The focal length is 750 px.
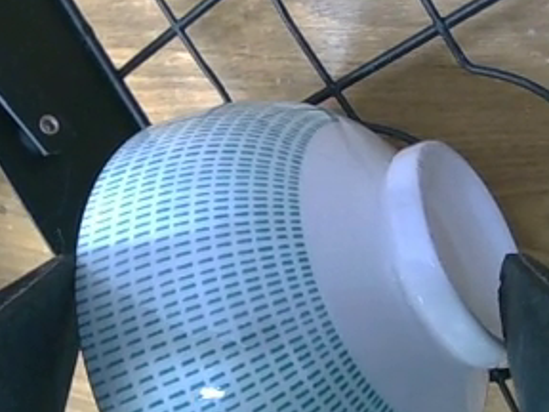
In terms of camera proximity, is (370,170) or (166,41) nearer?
(370,170)

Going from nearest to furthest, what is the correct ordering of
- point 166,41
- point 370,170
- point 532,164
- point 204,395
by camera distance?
point 204,395, point 370,170, point 532,164, point 166,41

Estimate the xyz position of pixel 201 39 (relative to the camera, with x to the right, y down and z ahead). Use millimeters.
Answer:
(-23, -54, 241)

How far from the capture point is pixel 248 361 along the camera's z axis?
5.01 inches

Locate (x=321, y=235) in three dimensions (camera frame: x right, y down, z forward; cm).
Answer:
(0.9, 0.5, 13.7)

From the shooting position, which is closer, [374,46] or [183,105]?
[374,46]

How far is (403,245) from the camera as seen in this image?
0.462 ft

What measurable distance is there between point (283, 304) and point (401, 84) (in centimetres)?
9.7

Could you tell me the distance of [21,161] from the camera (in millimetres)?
204

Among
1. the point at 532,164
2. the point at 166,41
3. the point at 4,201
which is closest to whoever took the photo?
the point at 532,164

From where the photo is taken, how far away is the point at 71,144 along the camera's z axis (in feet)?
0.690

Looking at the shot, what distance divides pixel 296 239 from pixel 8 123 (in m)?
0.105

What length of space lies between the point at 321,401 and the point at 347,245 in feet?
0.093

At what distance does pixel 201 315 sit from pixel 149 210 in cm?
2.3

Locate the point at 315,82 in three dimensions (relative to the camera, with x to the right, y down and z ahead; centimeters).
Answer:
(1.2, -3.7, 22.2)

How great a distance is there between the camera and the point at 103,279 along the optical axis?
0.137m

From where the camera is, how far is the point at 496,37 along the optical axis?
0.184 m

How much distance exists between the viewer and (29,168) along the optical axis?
0.205 m

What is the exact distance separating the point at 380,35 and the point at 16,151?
0.338ft

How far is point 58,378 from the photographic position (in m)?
0.136

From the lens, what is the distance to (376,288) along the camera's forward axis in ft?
0.450

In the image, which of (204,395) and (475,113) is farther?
(475,113)

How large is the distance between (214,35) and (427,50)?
73mm
